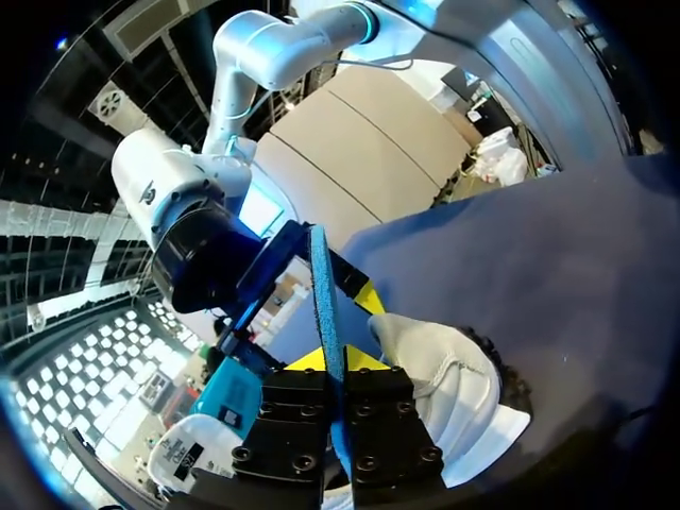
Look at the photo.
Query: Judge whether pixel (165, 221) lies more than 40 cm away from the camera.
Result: No.
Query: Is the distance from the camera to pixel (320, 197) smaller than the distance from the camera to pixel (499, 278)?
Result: No.
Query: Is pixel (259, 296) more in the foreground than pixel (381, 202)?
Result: Yes.
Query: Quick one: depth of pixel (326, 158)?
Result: The camera sees pixel (326, 158) at a depth of 204 cm.
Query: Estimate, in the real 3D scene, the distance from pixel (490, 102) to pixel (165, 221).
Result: The Euclidean distance from pixel (490, 102) to pixel (165, 221) measures 253 cm.
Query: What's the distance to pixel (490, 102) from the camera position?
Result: The z-distance from the camera to pixel (490, 102) is 139 cm.
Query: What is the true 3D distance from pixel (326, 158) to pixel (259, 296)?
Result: The estimated distance from pixel (259, 296) to pixel (326, 158) is 213 cm.
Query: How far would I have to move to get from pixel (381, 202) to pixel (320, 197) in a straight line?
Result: As the crow flies, pixel (381, 202) to pixel (320, 197) is 62 cm.
